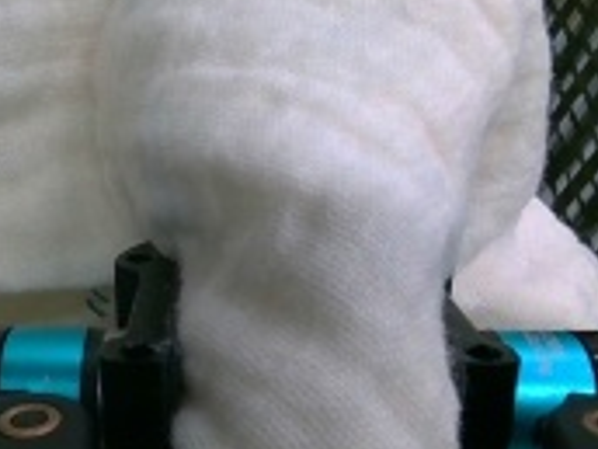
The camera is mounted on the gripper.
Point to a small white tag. Not in the image.
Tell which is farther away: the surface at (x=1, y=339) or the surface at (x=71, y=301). The surface at (x=71, y=301).
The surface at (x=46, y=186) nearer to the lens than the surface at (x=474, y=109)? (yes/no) No.
